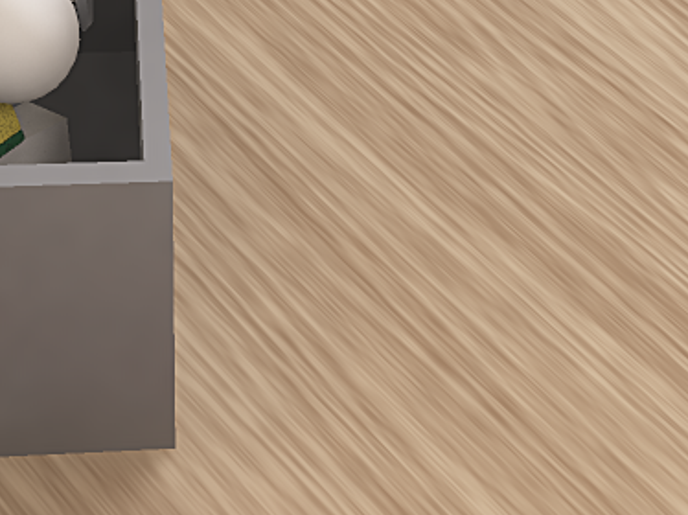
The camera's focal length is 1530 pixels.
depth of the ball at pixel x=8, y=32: 699 mm.
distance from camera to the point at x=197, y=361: 839 mm.
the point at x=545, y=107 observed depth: 977 mm.
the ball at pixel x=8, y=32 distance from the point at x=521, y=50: 408 mm.
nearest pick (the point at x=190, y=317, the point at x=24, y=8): The point at x=24, y=8.
